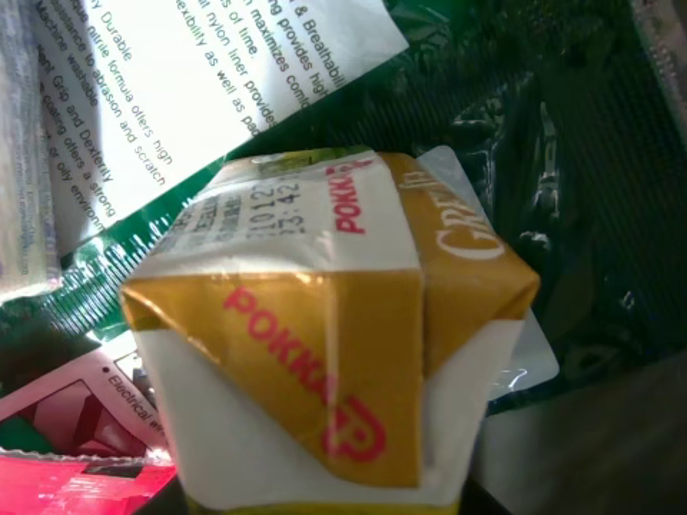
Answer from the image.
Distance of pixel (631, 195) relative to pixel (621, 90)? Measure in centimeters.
about 2 cm

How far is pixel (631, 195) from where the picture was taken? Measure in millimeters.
about 96 mm

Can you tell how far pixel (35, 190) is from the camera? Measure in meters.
about 0.08 m

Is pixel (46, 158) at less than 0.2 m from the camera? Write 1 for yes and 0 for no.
1

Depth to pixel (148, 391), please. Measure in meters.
about 0.10 m

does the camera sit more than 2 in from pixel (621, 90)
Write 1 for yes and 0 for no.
1

